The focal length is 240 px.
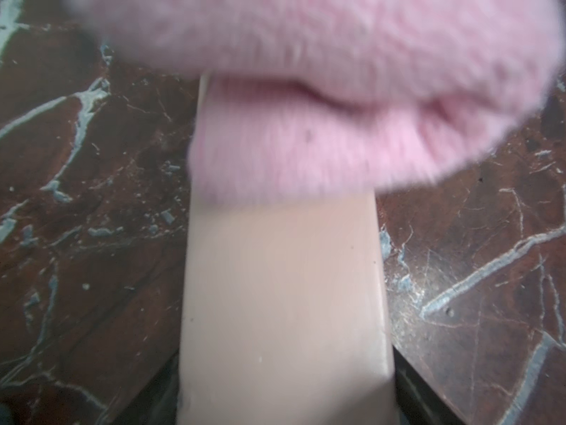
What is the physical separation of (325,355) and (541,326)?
0.12m

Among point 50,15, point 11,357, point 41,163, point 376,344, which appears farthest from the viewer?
point 50,15

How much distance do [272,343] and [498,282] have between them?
11.6 centimetres

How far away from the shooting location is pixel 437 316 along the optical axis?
4.32 inches

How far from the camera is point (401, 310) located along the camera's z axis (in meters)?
0.11

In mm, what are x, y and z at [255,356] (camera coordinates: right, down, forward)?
(-8, 40, 70)

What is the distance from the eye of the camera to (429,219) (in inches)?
4.75

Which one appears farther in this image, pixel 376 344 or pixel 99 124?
pixel 99 124

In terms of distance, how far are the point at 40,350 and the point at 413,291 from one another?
0.17 m

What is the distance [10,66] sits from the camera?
0.435 feet

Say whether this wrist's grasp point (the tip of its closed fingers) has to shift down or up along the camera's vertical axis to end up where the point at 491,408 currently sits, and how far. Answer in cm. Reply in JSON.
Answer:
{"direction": "down", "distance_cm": 2.9}

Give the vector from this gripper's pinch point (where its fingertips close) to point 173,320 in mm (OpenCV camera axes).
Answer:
(-49, -5, 10)

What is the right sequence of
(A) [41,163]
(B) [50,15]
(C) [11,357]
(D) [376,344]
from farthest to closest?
(B) [50,15] > (A) [41,163] > (C) [11,357] > (D) [376,344]

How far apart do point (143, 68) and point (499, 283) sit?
0.707 feet

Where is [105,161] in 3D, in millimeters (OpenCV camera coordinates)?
(-91, -24, 122)

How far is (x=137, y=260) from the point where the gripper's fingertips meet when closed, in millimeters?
76

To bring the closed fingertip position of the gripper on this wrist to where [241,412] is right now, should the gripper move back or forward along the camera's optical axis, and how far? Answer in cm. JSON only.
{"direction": "back", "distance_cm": 2.8}

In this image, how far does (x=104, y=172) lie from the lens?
0.12 metres

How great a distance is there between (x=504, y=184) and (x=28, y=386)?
0.24 meters

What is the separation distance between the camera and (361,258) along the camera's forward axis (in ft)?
0.25

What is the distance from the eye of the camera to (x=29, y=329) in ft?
0.34

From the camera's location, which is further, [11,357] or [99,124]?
[99,124]

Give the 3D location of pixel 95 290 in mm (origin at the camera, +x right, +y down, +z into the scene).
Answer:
(-84, 33, 107)

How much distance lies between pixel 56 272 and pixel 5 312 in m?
0.02

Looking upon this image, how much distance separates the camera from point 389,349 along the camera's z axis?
0.237 feet

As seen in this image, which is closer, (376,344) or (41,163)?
(376,344)

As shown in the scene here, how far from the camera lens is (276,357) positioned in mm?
70
